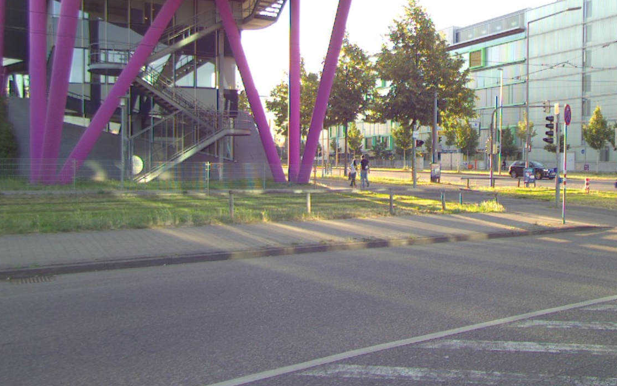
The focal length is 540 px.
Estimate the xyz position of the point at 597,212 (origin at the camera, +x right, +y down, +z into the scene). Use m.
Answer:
(9.46, 0.62, 16.94)

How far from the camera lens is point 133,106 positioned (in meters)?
36.1

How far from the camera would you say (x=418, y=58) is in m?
39.5

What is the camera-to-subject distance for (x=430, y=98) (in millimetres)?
36834

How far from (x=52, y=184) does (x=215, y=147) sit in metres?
11.3

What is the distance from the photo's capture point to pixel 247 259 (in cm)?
892

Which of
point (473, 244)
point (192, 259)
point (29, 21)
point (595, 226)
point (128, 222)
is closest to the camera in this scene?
point (192, 259)

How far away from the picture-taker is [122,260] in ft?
29.0

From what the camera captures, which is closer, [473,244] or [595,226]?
[473,244]

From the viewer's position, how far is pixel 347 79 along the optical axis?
49.8m

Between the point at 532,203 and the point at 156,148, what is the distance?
24773 millimetres

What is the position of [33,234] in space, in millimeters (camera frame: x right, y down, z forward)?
(-5039, 719, 10647)

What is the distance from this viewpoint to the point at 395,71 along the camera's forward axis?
37.8 m

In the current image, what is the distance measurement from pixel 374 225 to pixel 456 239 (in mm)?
2189

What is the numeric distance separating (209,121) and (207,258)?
26.0 metres

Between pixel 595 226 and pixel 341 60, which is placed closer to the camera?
pixel 595 226

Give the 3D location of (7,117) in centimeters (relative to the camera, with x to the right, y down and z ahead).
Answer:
(-1742, -427, 3350)

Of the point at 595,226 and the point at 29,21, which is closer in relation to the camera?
the point at 595,226

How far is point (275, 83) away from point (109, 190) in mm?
37159

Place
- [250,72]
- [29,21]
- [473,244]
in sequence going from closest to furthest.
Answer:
[473,244] < [29,21] < [250,72]

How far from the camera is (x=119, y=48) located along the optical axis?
1243 inches

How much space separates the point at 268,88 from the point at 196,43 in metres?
22.5

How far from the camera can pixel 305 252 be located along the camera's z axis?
956 cm
